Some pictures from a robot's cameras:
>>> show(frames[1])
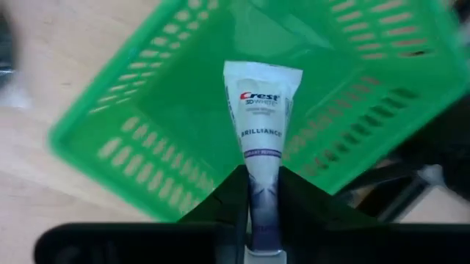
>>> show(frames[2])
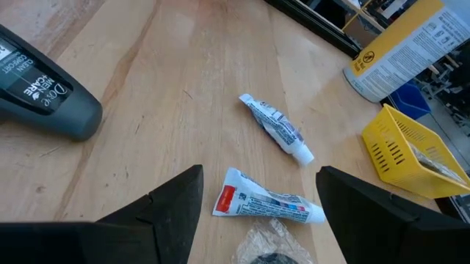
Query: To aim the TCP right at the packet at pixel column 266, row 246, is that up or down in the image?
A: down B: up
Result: A
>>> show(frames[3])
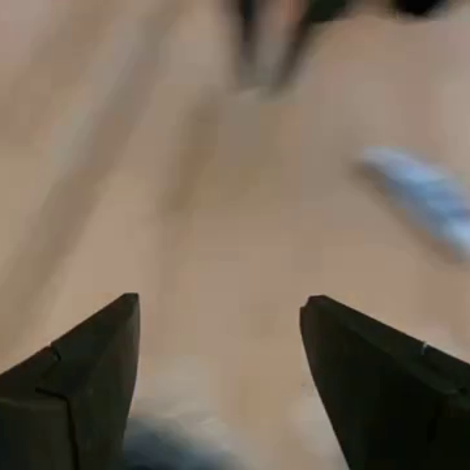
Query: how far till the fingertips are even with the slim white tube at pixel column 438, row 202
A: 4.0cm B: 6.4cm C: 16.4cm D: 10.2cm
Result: C
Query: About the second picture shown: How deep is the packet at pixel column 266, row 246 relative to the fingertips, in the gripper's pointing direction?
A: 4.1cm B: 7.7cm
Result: A
